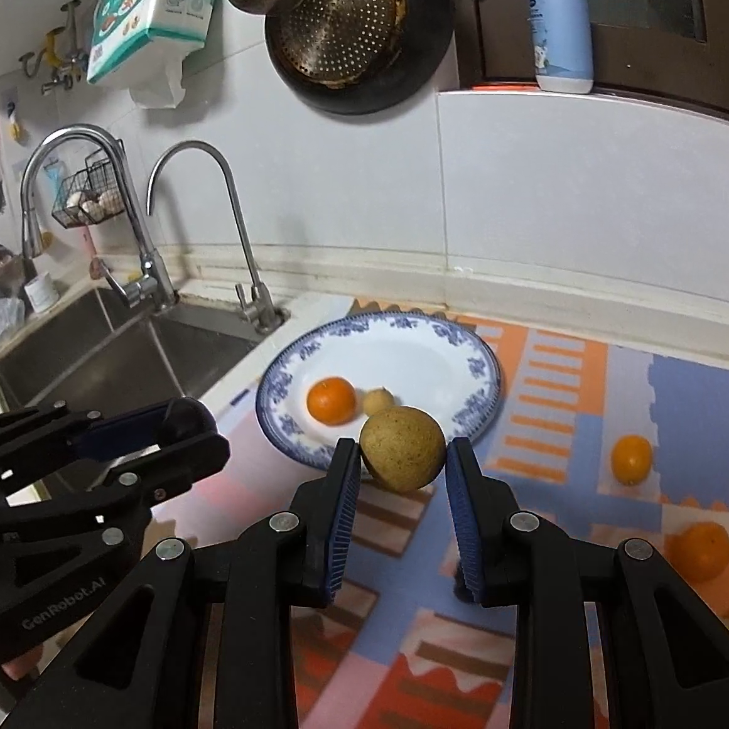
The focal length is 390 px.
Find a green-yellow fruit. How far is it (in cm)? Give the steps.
Location: (402, 441)
Edges: (391, 407), (416, 489)
Apparent size = √((416 − 391)² + (489 − 407)²) = 86 px
True size ≈ 2.6 cm
Distance from the camera = focal length × true size ÷ apparent size = 390 × 2.6 ÷ 86 = 11.8 cm
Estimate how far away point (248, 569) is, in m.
0.061
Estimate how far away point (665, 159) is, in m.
0.267
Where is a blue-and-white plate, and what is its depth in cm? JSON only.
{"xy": [436, 367], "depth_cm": 35.9}
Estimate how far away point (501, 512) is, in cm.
8.3
